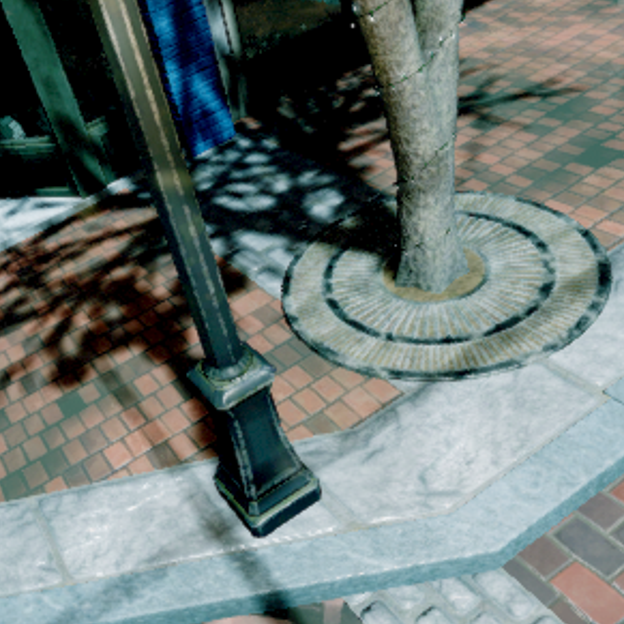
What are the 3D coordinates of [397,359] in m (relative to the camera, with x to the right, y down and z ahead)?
(0.43, 0.26, 3.93)

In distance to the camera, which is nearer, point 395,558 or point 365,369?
point 395,558

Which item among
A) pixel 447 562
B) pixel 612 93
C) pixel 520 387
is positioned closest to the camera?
pixel 447 562

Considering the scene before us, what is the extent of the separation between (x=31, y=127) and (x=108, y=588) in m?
4.32

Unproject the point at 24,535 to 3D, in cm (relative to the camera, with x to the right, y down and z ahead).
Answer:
(-149, 116, 332)

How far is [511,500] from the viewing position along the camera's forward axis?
3175mm

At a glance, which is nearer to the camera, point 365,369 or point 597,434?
point 597,434

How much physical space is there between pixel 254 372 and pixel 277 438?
42 centimetres

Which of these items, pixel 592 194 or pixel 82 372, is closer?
pixel 82 372

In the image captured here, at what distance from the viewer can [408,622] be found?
9.67 feet

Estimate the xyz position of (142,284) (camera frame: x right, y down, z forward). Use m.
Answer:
(-1.27, -0.20, 4.93)

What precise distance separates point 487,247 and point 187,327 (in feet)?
6.40

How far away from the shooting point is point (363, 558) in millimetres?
3027

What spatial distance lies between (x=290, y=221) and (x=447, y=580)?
2.90 metres

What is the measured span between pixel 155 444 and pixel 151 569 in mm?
779

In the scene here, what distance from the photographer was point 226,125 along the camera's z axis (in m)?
6.45

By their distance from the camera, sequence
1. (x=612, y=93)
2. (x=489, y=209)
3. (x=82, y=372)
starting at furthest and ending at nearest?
(x=612, y=93), (x=489, y=209), (x=82, y=372)

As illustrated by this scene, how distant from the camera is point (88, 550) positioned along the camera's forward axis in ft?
10.5

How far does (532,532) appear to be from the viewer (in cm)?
313

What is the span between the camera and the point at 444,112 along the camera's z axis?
3.78 metres

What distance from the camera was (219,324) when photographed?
8.48 feet

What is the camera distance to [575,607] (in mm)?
2945

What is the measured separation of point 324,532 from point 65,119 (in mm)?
4171
